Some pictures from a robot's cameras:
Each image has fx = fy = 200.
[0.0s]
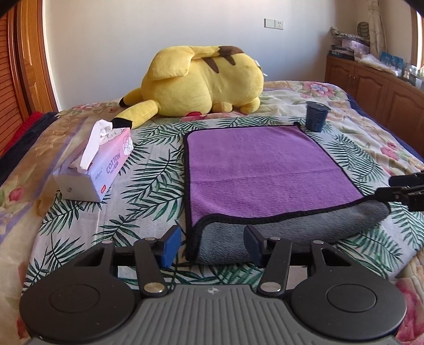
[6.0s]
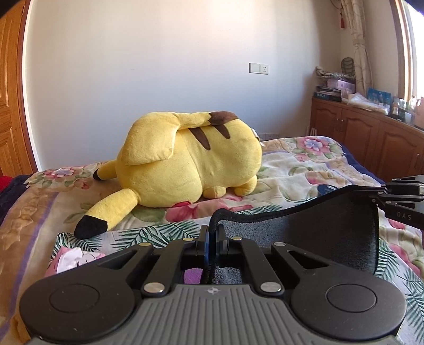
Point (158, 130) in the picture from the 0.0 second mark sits 0.443 m from the camera.
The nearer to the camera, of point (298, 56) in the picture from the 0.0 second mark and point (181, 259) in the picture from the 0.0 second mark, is point (181, 259) in the picture from the 0.0 second mark.
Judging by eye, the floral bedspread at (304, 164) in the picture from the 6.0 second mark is 0.689 m from the camera.
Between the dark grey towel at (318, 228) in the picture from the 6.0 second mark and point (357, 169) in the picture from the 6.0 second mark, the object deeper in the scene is point (357, 169) in the picture from the 6.0 second mark.
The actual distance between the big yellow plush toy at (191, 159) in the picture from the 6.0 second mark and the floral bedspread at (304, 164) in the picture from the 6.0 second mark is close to 0.461 m.
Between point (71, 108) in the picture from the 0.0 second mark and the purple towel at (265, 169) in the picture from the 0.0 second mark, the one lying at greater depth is point (71, 108) in the picture from the 0.0 second mark.
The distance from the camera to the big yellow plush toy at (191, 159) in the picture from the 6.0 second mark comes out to 0.454 m.
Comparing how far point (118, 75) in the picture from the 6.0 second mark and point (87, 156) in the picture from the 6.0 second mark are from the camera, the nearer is point (118, 75) in the picture from the 6.0 second mark.
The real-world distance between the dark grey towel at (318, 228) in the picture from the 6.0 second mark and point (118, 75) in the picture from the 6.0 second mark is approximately 1.437 m.
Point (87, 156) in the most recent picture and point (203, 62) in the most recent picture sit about 1.121 m from each other.
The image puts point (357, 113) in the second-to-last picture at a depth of 0.670 m.
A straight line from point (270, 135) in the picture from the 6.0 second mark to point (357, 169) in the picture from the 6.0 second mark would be 0.997 m long.
